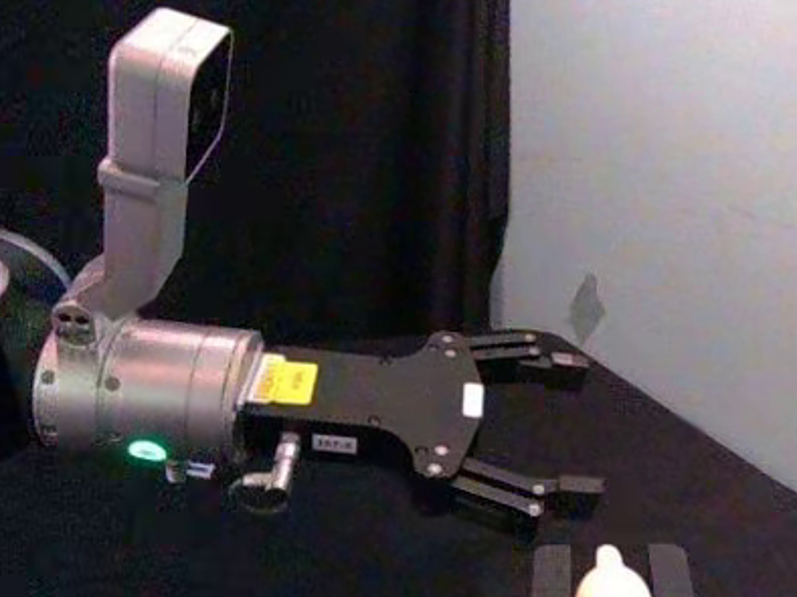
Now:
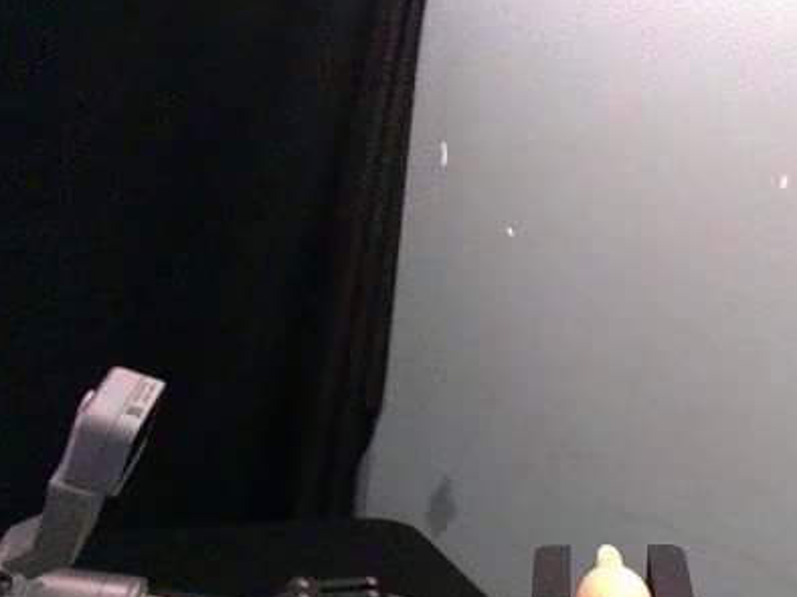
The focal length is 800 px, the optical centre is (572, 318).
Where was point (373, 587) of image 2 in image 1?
[532, 345]
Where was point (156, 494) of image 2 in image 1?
[287, 318]
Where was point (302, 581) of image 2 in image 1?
[445, 337]
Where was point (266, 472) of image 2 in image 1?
[395, 291]
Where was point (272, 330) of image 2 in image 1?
[382, 134]
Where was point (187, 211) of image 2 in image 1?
[274, 0]
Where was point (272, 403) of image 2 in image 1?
[392, 216]
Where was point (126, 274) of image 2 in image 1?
hidden
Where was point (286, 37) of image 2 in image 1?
out of view
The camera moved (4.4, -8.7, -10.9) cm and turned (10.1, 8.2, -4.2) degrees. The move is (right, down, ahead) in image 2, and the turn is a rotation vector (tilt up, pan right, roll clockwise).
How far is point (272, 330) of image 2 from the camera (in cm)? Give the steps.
Same point in image 1: (382, 134)
Lens distortion: small
Corrected for the turn = (382, 134) rotated by (-10.1, -8.2, 4.2) degrees = (272, 256)
Shift in y = 256 − 330 = -74 px
Pixels from centre = 256 − 318 = -62 px
Depth = (focal length × move down − pixels from centre × move ahead) / shift = (800 × (-8.7) − (-62) × (-10.9)) / (-74) = (-6960 − 675.8) / (-74) = -7635.8 / (-74) = 103.2 cm
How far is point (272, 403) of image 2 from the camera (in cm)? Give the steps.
Same point in image 1: (392, 216)
Lens distortion: small
Corrected for the turn = (392, 216) rotated by (-10.1, -8.2, 4.2) degrees = (272, 339)
Shift in y = 339 − 403 = -64 px
Pixels from centre = 339 − 318 = 21 px
Depth = (focal length × move down − pixels from centre × move ahead) / shift = (800 × (-8.7) − 21 × (-10.9)) / (-64) = (-6960 − (-228.9)) / (-64) = -6731.1 / (-64) = 105.2 cm
